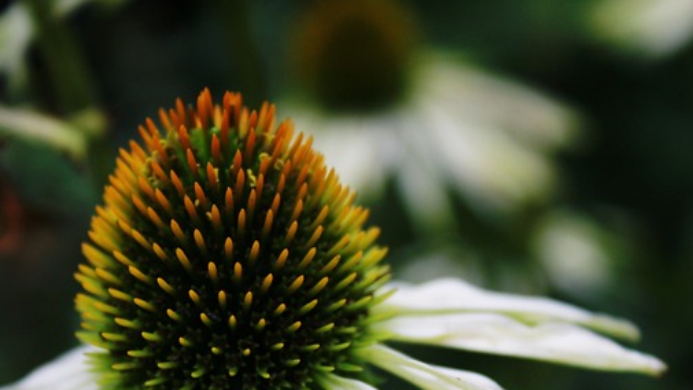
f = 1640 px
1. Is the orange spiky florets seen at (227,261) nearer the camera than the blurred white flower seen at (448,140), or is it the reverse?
The orange spiky florets.
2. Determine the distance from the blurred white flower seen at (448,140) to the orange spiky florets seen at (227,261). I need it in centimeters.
Around 16.0cm.
